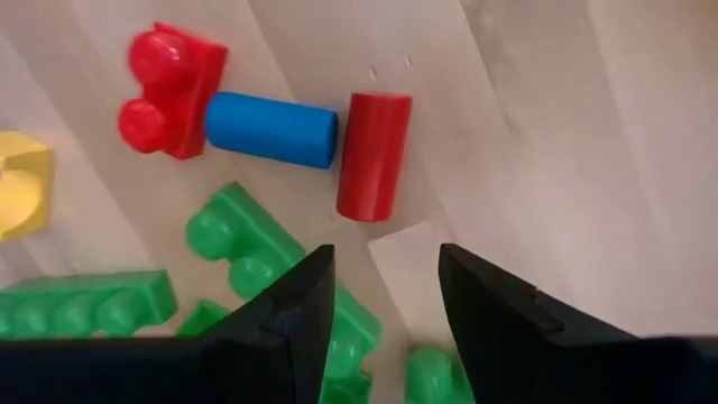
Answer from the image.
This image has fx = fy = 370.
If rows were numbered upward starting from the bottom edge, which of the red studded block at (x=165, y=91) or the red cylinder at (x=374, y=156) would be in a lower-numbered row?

The red cylinder.

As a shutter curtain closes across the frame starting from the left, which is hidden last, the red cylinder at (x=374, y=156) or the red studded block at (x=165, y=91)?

The red cylinder.

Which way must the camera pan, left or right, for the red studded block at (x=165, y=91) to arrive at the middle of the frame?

Left.

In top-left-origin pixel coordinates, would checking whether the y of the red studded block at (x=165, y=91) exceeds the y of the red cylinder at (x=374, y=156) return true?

No.

